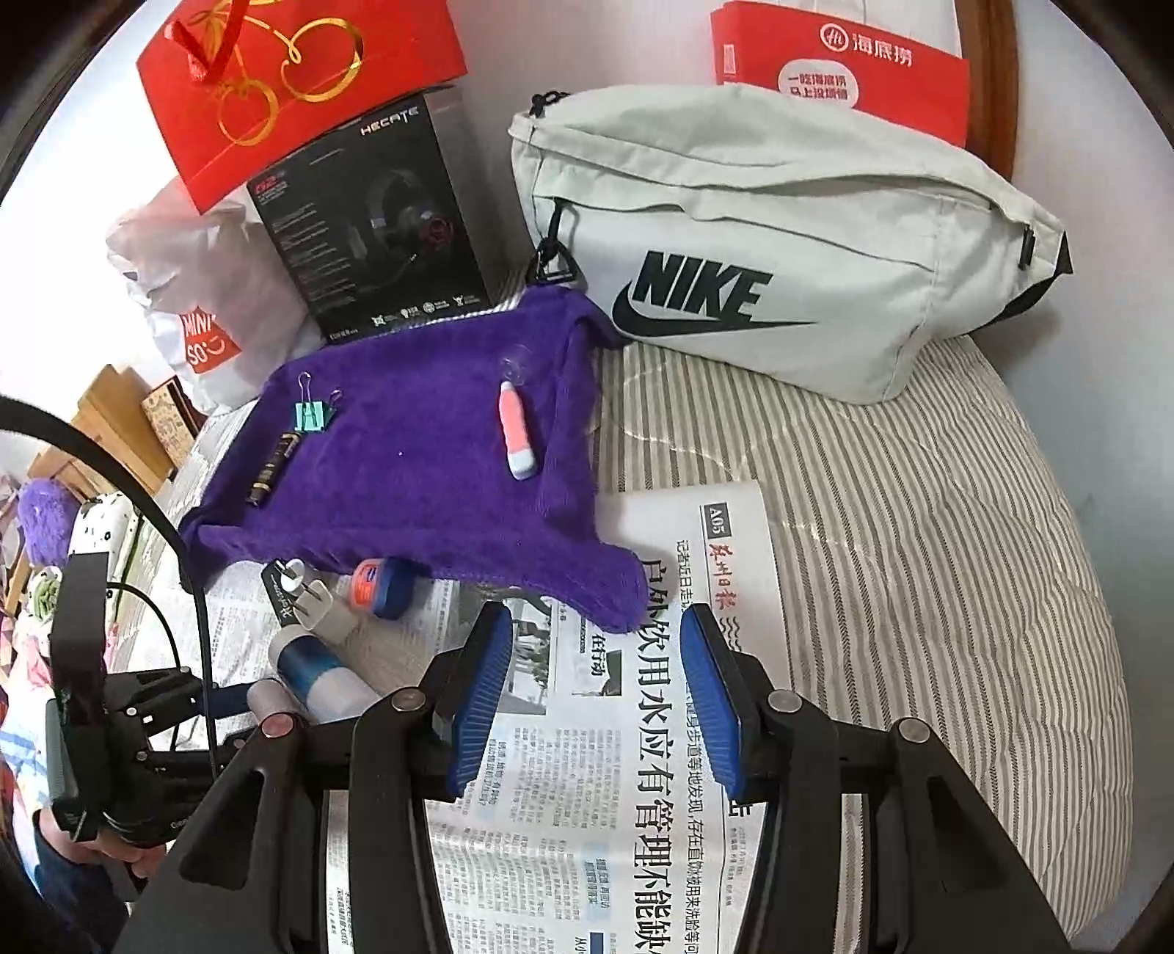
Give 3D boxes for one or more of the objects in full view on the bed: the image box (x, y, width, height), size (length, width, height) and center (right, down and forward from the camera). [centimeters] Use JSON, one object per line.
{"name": "purple towel", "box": [180, 287, 467, 345], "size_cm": [37.3, 24.9, 4.1], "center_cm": [-15.3, -2.4, 30.1]}

